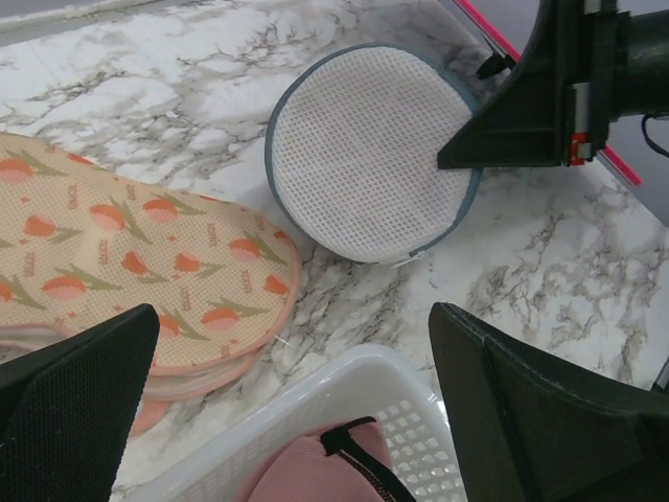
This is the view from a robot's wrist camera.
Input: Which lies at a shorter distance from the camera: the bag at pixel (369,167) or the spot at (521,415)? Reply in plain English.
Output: The nearer one is the spot at (521,415).
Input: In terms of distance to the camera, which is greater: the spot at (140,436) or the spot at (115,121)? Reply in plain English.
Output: the spot at (115,121)
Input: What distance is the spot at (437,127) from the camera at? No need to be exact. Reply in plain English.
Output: About 0.33 metres.
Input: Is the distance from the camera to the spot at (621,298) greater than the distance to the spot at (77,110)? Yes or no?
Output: Yes.
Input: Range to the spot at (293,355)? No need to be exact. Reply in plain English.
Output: About 0.40 metres from the camera.
